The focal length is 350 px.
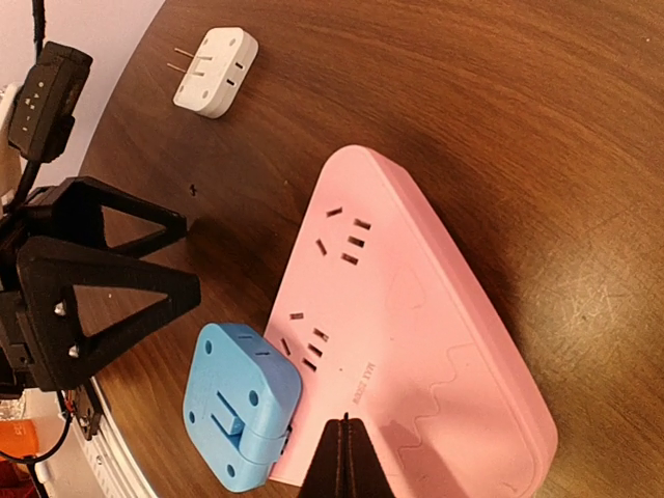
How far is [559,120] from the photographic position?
11.9 centimetres

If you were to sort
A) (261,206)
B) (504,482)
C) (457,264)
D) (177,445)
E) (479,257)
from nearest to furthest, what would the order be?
(504,482) < (457,264) < (479,257) < (261,206) < (177,445)

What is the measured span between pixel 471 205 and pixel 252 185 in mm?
120

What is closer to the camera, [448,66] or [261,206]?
[448,66]

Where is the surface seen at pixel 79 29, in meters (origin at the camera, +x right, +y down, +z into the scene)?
(-0.301, -0.254, 0.278)

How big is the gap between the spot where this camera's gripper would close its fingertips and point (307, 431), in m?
0.031

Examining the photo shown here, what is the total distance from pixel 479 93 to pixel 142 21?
1.327 ft

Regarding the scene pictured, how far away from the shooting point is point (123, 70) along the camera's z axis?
0.336 metres

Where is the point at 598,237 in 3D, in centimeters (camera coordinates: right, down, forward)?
(9.9, -0.4, 10.8)

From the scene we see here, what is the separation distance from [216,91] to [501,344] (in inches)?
8.22

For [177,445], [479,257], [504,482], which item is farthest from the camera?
[177,445]

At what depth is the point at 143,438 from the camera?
235mm

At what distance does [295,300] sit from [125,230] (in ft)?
0.723

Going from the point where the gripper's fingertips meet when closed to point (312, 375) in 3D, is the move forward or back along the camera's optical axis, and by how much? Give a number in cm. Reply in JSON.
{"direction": "forward", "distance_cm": 2.9}

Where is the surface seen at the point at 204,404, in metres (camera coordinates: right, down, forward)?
(-0.057, 0.068, 0.135)

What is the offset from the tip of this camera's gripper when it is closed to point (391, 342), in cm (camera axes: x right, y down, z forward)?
(1.5, -2.5, 1.2)

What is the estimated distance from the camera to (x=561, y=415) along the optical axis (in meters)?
0.107

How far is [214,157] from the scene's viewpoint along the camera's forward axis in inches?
8.51

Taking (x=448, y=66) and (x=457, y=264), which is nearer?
(x=457, y=264)

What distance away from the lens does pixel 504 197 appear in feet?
0.422

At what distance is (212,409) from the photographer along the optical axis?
13.1cm

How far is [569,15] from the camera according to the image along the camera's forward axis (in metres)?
0.116

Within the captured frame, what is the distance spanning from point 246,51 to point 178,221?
4.74 inches

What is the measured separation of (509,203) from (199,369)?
0.147 m

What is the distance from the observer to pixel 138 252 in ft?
0.676

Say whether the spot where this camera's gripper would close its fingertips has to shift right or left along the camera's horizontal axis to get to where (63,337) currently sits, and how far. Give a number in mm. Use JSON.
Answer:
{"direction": "left", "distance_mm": 112}

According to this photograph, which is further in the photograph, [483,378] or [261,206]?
[261,206]
